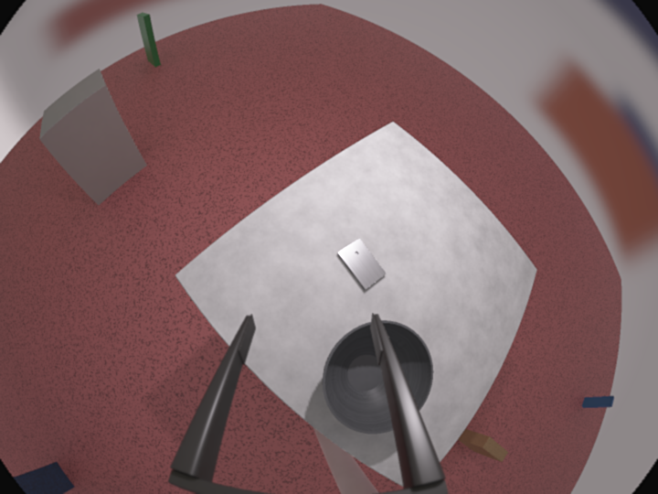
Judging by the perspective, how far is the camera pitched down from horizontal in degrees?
66
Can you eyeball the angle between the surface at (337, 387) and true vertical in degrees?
43
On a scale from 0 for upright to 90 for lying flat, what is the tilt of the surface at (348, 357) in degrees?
48
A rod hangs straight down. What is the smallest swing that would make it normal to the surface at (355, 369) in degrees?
0
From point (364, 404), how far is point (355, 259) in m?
0.273
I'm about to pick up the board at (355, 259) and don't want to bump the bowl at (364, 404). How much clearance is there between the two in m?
0.086
